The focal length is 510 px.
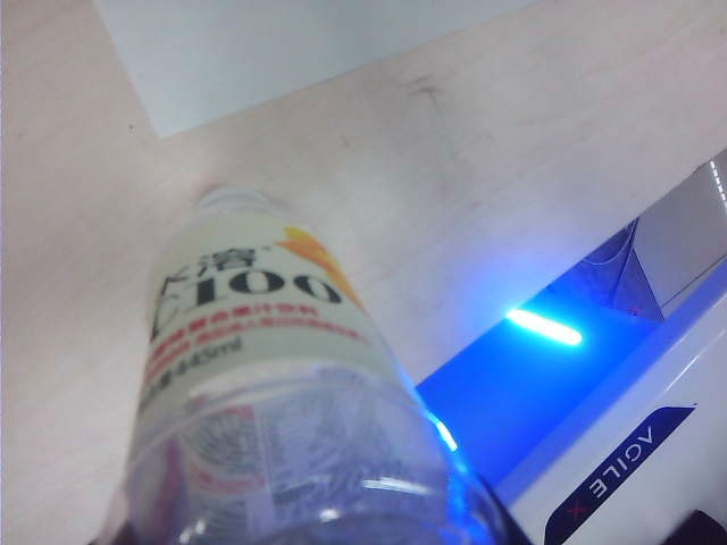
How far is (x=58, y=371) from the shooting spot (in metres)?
0.24

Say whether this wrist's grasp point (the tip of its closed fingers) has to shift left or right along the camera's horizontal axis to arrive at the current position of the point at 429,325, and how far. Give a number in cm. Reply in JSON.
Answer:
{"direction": "right", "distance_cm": 4.2}

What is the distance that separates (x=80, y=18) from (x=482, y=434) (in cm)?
37.1

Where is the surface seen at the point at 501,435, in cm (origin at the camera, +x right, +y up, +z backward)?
(9.9, -12.5, -40.0)

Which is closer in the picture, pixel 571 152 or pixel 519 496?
pixel 571 152

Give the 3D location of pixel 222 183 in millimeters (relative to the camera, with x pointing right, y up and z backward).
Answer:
(-71, 42, -242)

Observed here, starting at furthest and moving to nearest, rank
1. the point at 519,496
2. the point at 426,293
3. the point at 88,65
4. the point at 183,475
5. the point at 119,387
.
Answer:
the point at 519,496, the point at 426,293, the point at 119,387, the point at 88,65, the point at 183,475

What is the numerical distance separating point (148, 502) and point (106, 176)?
0.20 metres

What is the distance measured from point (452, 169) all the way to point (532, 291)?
0.299ft

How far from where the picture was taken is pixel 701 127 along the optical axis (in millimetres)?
317

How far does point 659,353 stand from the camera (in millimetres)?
366

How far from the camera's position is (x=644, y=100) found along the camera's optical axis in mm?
300

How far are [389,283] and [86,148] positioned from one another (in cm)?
15.5

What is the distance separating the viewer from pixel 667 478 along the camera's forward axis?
0.38 metres

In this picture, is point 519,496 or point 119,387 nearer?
point 119,387

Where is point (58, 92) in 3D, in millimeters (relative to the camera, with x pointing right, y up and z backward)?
(-130, 75, -214)

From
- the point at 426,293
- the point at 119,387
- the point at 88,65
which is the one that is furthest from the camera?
the point at 426,293

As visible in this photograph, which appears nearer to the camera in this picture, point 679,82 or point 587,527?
point 679,82

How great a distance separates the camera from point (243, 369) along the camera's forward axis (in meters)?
0.08

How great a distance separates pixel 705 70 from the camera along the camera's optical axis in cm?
30.8

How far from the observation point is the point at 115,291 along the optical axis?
239 millimetres

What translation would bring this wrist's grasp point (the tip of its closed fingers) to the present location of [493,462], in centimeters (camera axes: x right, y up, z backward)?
(9.9, -10.4, -29.3)

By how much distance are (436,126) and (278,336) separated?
20.5 centimetres

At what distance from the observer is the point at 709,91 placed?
0.31 metres

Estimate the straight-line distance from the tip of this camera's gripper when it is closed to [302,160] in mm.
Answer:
183

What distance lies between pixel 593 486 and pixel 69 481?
1.059 feet

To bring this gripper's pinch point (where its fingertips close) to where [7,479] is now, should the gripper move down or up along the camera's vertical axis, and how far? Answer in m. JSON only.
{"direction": "down", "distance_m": 0.060}
